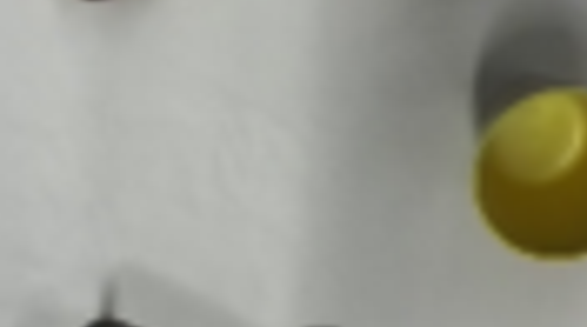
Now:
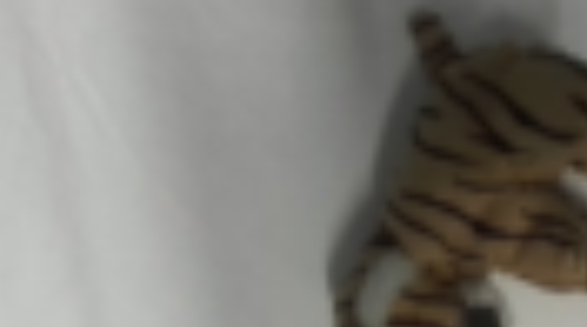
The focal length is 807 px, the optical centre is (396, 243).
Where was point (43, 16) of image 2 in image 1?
out of view
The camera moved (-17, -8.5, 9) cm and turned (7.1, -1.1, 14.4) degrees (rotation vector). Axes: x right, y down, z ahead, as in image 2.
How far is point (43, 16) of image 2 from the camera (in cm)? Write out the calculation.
In image 1: out of view, so can't triangulate
Depth by eye ≈ 29.5 cm
